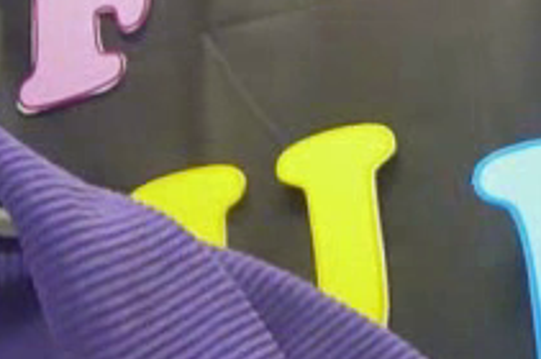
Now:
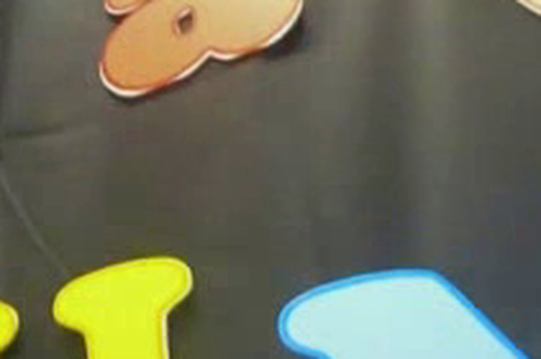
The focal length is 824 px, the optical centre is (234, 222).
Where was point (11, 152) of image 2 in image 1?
[225, 37]
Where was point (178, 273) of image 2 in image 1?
[383, 136]
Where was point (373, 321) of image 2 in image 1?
out of view
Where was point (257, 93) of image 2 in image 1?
out of view
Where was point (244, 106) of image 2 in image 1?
out of view
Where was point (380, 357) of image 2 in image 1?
out of view
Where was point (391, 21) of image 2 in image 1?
out of view
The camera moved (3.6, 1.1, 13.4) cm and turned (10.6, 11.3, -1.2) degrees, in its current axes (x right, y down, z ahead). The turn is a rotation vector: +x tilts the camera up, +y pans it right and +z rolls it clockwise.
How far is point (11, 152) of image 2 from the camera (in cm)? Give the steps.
In image 1: (225, 37)
Lens distortion: too large to triangulate
Estimated depth ≈ 82.7 cm
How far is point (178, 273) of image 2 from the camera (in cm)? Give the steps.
In image 1: (383, 136)
Lens distortion: too large to triangulate
Estimated depth ≈ 68.0 cm
